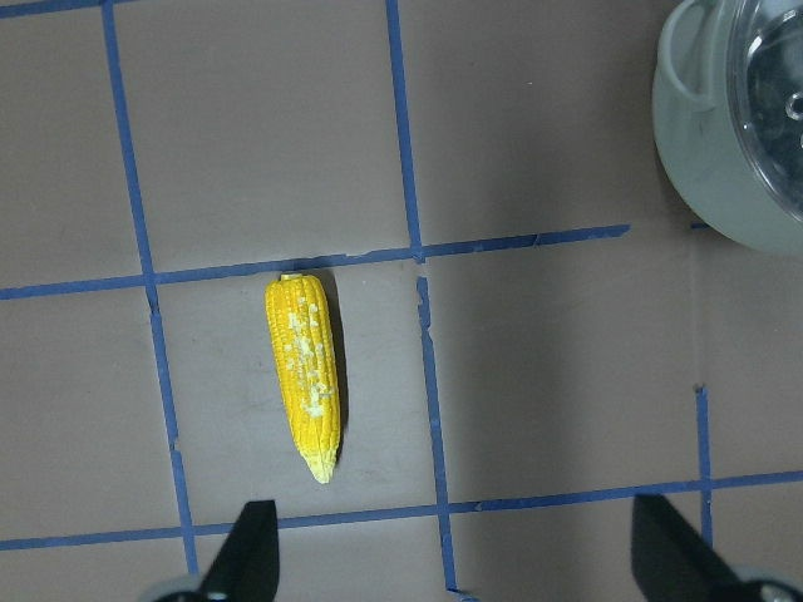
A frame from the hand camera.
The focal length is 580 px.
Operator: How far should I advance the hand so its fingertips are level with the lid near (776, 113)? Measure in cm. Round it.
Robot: 24 cm
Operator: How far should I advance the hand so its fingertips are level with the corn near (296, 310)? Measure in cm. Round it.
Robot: 31 cm
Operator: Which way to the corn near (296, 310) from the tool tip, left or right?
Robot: left
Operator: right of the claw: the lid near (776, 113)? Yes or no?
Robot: yes
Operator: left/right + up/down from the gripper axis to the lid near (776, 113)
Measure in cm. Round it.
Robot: right: 23 cm; up: 16 cm
